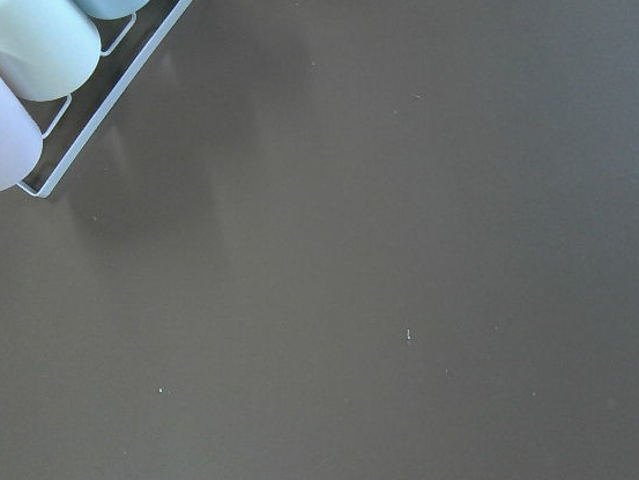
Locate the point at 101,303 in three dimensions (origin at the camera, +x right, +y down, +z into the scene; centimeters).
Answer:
(-18.1, 5.3, 44.2)

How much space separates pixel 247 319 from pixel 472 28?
0.982 ft

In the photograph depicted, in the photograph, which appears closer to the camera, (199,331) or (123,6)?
(123,6)

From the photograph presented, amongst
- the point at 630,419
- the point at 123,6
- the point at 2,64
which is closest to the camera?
the point at 2,64

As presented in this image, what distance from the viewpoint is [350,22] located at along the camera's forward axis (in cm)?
44.1

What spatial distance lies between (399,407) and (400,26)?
30.9 cm

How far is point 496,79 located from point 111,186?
328mm

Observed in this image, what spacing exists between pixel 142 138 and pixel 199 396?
0.22 metres

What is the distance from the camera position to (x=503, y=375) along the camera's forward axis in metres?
0.43

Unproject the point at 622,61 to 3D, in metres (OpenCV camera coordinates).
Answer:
(0.243, -0.143, 0.433)

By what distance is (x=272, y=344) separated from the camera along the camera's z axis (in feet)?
1.43

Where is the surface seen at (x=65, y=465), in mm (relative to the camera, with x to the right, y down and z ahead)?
(-209, 186, 440)

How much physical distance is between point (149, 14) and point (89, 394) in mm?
320

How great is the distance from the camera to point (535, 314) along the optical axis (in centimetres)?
43.0

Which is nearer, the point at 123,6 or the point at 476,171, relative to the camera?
the point at 123,6

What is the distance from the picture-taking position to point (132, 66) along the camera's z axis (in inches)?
17.32

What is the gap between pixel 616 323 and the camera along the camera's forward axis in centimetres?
42.8

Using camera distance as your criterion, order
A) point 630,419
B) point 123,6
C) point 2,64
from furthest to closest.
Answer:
point 630,419
point 123,6
point 2,64

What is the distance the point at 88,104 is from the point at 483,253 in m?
0.35

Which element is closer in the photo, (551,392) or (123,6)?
(123,6)

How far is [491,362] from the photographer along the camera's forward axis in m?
0.43

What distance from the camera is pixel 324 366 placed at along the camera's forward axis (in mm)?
435

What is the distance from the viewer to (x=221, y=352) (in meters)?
0.44
